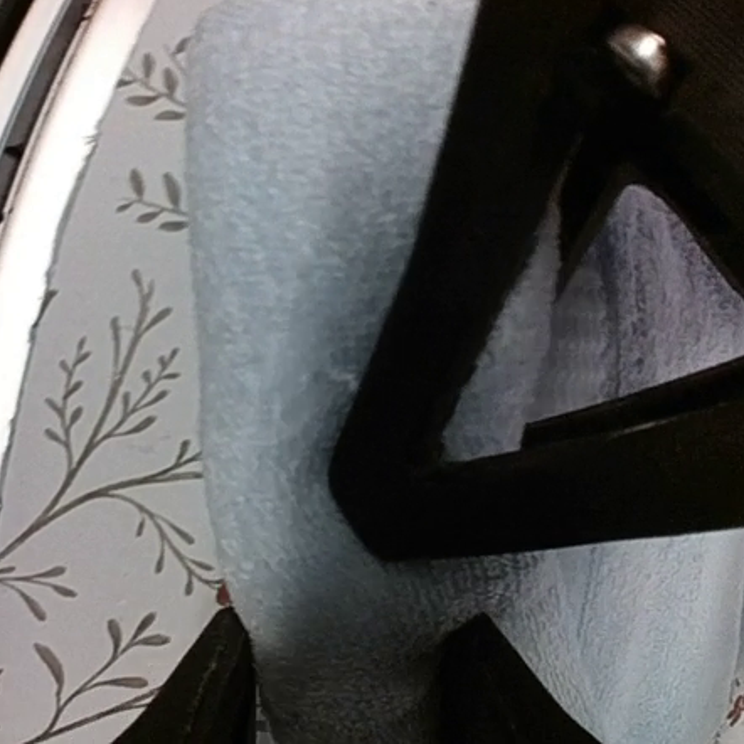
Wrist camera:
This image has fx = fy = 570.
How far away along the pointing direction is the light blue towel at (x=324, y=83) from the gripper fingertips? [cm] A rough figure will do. 2
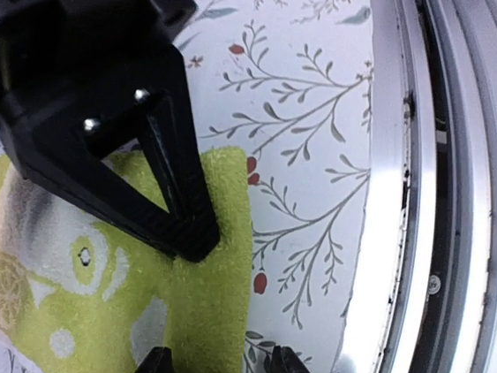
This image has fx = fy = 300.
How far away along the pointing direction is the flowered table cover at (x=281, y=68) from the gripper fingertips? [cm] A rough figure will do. 10
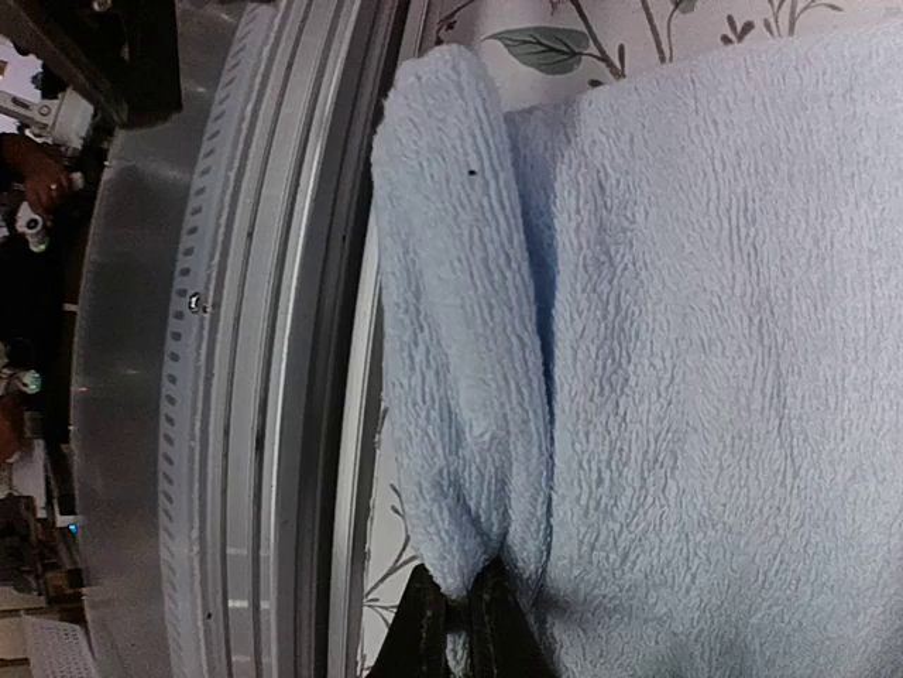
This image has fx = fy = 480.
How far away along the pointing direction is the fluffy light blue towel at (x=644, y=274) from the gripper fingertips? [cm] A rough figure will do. 1
